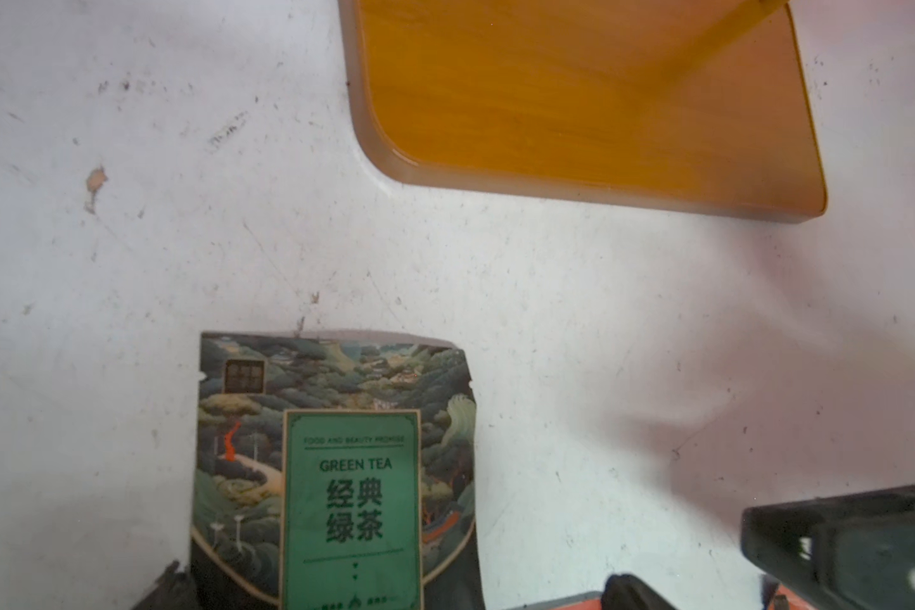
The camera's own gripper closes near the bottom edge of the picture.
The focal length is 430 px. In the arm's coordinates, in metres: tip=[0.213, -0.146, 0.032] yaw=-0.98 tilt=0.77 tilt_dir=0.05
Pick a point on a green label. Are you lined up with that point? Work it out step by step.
Green label: at (347, 518)
Spot straight below the gripper: (369, 576)
Error right in the picture ≈ -0.006 m
Error up in the picture ≈ 0.015 m
Picture right, in the arm's axes = (cos(yaw), sin(yaw)) = (cos(-0.98), sin(-0.98)) = (0.557, -0.830)
Picture up, in the arm's axes = (-sin(yaw), cos(yaw)) = (0.830, 0.557)
Move = error right × picture right + error up × picture up = -0.006 × (0.557, -0.830) + 0.015 × (0.830, 0.557) = (0.009, 0.013) m
Goal = tip + move = (0.213, -0.146) + (0.009, 0.013) = (0.222, -0.133) m
Distance to move = √(0.009² + 0.013²) = 0.016 m
Lined up (within 0.02 m)? 0.016 < 0.02, so yes
